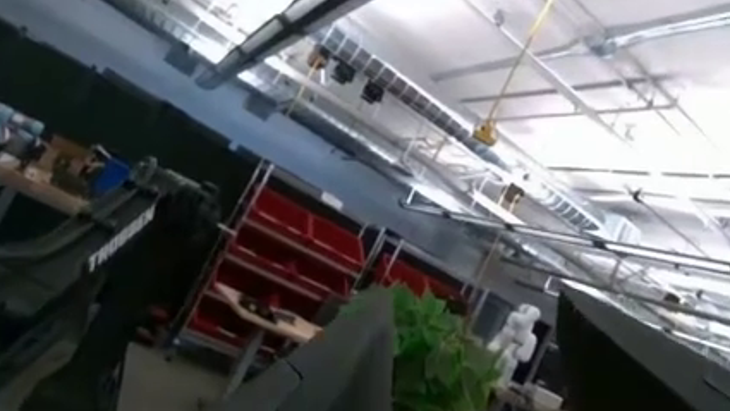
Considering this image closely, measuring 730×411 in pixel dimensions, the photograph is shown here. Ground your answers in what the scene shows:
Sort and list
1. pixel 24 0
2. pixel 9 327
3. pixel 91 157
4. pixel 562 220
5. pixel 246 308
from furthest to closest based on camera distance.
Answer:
pixel 562 220, pixel 24 0, pixel 246 308, pixel 91 157, pixel 9 327

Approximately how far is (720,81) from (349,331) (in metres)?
3.630

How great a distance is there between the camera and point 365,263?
15.878 ft

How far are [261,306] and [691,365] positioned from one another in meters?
3.601

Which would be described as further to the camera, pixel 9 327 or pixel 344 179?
pixel 344 179

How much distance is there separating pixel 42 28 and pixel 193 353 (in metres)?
2.745

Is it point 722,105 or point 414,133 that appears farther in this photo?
point 414,133

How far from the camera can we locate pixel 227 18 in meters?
4.498

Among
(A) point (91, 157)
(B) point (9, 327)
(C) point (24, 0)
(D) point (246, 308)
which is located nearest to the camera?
(B) point (9, 327)

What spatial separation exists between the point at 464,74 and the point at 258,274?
2272mm

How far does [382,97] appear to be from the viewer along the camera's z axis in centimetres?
518.5

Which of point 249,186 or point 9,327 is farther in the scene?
point 249,186

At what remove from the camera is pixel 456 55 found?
167.27 inches

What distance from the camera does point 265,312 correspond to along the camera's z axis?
3512 mm

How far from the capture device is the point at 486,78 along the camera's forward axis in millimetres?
4345

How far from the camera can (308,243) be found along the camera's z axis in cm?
455.6

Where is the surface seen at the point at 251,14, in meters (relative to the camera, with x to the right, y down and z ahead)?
(-0.835, -1.425, 4.294)

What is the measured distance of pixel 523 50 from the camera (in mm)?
3683

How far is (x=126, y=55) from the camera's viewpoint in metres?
4.756

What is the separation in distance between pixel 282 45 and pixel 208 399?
2350mm

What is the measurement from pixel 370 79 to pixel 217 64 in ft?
4.191

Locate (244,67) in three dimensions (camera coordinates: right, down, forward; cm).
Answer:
(-94.3, -109.2, 457.3)

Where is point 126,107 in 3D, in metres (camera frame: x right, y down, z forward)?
(-1.822, -0.752, 4.494)
